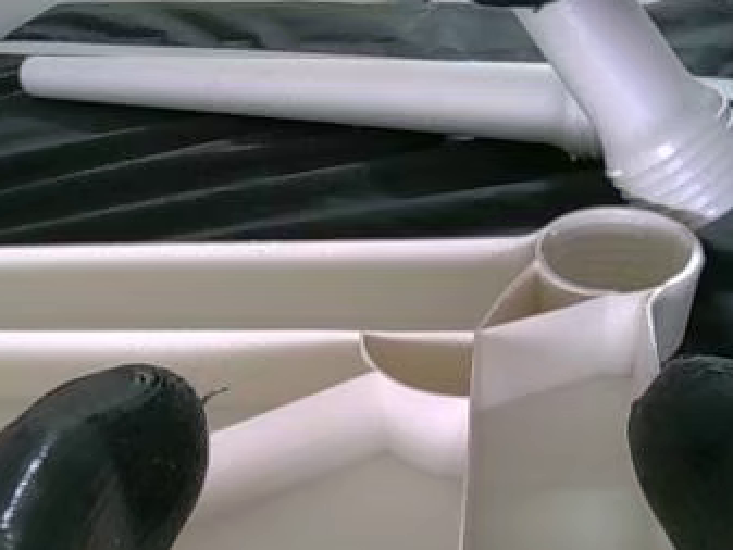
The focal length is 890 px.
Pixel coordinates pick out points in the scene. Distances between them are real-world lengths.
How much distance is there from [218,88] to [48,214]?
0.420 ft

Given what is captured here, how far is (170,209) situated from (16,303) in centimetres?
14.1

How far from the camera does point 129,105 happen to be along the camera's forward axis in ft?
1.96

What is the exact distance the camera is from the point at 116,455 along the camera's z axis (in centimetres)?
7.8

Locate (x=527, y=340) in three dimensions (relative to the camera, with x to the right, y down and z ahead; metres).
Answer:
(0.054, 0.023, 0.295)

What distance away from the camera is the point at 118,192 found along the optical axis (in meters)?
0.52

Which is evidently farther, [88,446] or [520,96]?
[520,96]

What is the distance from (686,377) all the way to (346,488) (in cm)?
18.6

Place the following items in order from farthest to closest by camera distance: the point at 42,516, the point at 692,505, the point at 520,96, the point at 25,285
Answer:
the point at 520,96 > the point at 25,285 > the point at 692,505 > the point at 42,516

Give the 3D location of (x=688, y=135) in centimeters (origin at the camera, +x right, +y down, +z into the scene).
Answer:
(14.0, -5.9, 38.8)

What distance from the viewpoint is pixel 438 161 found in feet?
1.57

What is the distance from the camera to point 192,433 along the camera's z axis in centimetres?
9.3

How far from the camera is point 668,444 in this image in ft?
0.31

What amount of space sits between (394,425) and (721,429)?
198mm

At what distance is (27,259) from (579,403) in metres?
0.23

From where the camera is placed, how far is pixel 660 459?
0.10m

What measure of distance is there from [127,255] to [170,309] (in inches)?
1.11

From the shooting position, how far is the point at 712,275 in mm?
378

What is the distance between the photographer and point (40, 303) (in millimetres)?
361

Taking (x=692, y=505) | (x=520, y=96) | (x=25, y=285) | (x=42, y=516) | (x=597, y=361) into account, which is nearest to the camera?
(x=42, y=516)

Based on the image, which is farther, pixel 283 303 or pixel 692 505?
pixel 283 303

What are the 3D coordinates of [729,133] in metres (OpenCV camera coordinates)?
(0.160, -0.061, 0.395)

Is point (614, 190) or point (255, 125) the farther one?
point (255, 125)
